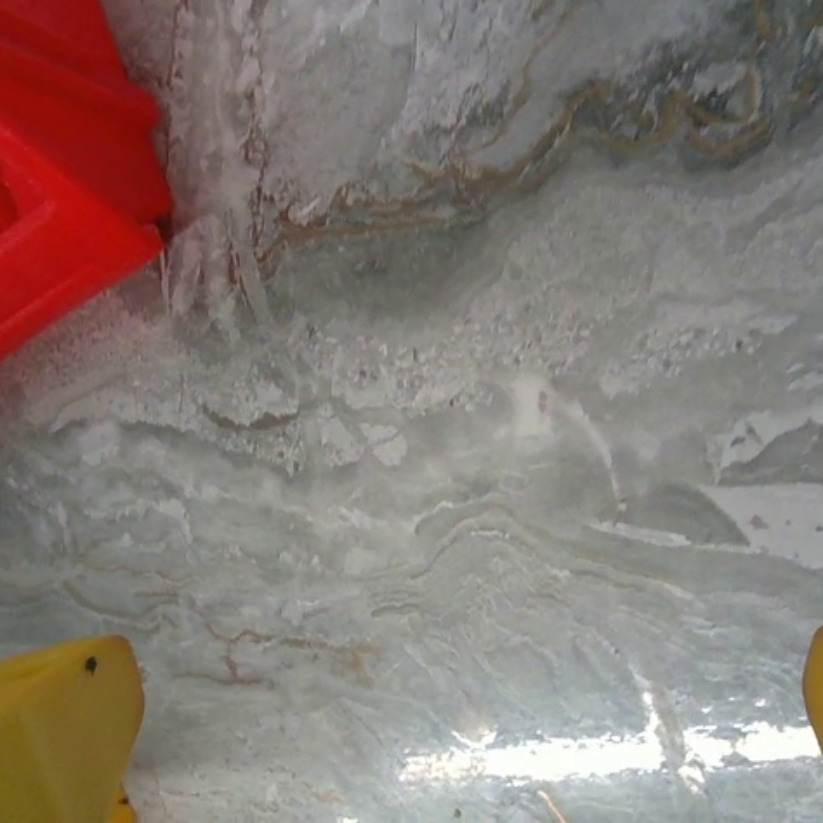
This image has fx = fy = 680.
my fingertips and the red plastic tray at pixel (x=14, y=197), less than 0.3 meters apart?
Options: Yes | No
Yes
